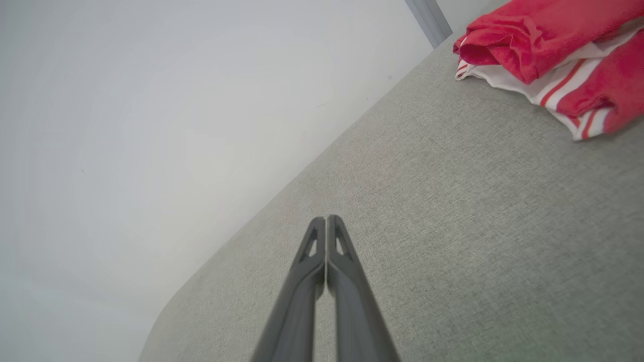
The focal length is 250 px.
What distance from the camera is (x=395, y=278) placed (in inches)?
7.18

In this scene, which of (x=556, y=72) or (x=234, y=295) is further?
(x=234, y=295)

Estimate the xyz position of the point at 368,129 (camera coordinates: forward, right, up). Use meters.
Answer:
(0.344, 0.066, 0.070)

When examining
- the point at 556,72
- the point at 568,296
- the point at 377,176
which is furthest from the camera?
the point at 377,176

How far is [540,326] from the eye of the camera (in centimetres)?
11.7

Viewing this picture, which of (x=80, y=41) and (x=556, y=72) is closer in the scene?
(x=556, y=72)

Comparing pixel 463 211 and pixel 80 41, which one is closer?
pixel 463 211

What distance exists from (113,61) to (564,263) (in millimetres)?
548

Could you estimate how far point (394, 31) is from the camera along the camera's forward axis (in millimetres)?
466

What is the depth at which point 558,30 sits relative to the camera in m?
0.151

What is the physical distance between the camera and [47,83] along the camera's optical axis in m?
0.349

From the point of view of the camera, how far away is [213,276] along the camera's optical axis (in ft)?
1.417

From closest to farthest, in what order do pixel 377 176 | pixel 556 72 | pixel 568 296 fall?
1. pixel 568 296
2. pixel 556 72
3. pixel 377 176

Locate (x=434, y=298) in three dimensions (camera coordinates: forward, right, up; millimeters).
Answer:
(158, 73, -76)

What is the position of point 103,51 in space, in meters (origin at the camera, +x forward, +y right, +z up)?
(0.350, -0.321, 0.191)

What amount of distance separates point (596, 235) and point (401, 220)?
11.4 centimetres

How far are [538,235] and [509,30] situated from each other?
0.156 meters

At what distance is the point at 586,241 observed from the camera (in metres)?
0.119

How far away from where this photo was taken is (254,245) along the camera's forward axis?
0.381 m

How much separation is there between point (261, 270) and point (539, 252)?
0.282 m

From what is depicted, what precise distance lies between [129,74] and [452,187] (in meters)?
0.480

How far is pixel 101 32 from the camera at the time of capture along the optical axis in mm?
337

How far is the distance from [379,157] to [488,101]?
0.371 ft
